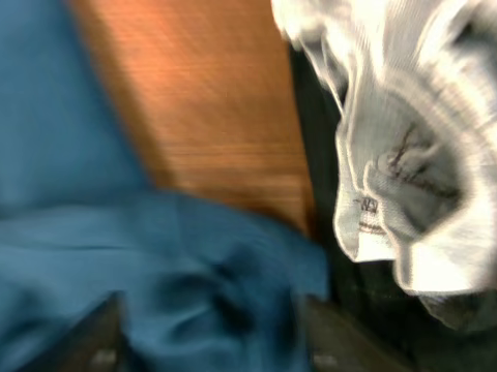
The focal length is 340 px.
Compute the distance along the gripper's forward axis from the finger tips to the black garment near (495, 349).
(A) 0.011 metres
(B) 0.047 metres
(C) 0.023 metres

C

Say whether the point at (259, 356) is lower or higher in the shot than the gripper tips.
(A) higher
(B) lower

B

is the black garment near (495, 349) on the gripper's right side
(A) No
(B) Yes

B

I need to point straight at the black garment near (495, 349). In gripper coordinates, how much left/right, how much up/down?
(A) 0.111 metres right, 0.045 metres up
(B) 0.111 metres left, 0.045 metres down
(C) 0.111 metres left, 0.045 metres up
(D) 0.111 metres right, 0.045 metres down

D

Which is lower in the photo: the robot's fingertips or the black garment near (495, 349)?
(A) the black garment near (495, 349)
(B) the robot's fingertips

A

